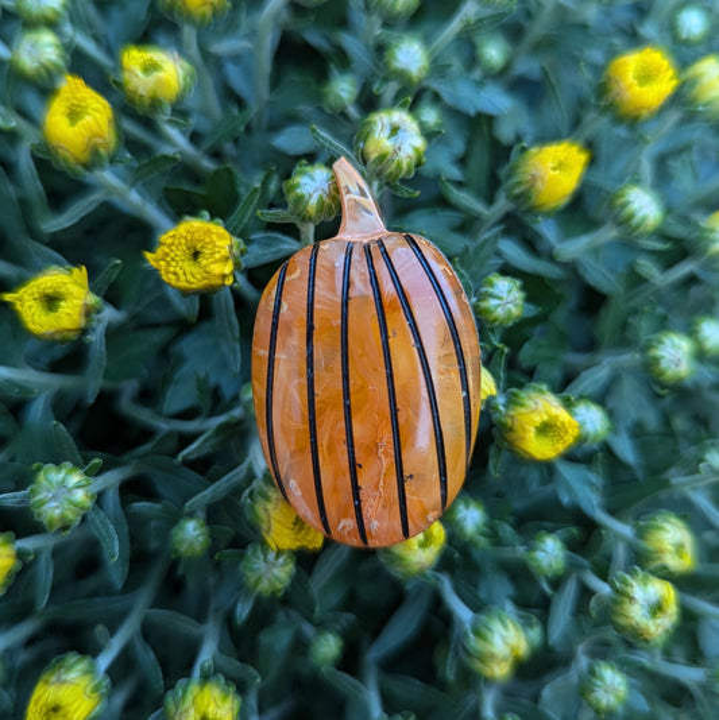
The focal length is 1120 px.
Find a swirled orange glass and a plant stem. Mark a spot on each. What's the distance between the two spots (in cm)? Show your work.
Swirled orange glass: at (366, 379), depth ≈ 15.3 cm
Plant stem: at (134, 615), depth ≈ 19.9 cm
Offset in the image plane ≈ 5.9 cm
Depth offset = 19.9 - 15.3 = 4.6 cm
Total distance = sqrt(offset in the image plane^2 + depth offset^2) = sqrt(5.9^2 + 4.6^2) = 7.5 cm
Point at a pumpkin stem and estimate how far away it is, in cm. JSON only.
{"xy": [356, 204], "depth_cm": 15.9}
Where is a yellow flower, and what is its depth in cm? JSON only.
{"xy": [196, 256], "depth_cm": 17.6}
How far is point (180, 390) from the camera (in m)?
0.203
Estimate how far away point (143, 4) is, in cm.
21.3
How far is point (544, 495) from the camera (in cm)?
21.9
